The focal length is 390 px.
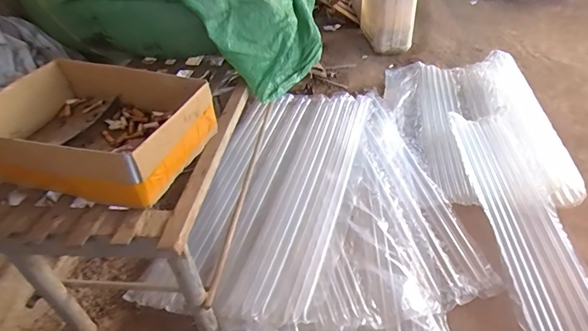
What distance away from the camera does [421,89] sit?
1439 millimetres

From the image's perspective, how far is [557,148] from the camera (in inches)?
40.34

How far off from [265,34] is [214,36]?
0.113 metres

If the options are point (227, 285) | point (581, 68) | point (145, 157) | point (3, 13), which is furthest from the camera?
point (581, 68)

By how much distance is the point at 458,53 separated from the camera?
168.8 cm

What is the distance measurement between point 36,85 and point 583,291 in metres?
1.106

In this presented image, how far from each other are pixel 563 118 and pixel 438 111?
0.429 meters

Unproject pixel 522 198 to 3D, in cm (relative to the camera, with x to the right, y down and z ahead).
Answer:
(58.9, 8.5, 92.6)

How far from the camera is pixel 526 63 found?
1.538 m

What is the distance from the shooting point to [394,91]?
1.443 meters

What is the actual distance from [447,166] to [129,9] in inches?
34.08

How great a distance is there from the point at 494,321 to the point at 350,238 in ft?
1.163

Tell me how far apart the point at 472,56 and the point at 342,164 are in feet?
3.447

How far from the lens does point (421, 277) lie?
2.740 feet

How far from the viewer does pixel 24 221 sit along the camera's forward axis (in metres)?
0.599

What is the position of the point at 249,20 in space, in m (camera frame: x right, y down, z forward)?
(-0.091, -0.312, 0.842)

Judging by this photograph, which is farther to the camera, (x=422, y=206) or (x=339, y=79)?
(x=339, y=79)

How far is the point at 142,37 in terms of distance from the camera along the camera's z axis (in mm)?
900

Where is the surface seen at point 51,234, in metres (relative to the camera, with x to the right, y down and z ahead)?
(-0.324, 0.093, 0.574)

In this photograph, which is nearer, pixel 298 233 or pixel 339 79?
pixel 298 233

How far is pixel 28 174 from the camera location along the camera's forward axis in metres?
0.618

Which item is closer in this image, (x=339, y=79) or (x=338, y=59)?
(x=339, y=79)

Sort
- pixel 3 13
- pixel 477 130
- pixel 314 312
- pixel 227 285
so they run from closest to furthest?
pixel 314 312
pixel 227 285
pixel 3 13
pixel 477 130
